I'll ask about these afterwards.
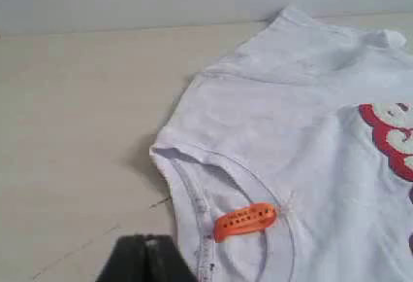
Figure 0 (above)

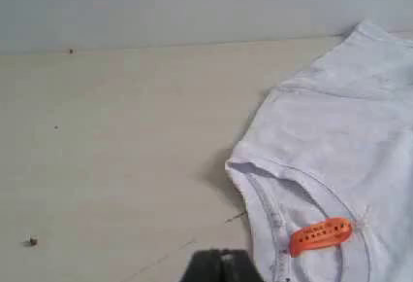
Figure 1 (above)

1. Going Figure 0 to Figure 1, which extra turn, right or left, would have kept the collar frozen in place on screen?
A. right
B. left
A
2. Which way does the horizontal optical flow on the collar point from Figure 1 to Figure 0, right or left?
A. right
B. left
B
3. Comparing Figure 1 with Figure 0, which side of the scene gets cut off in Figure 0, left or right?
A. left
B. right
A
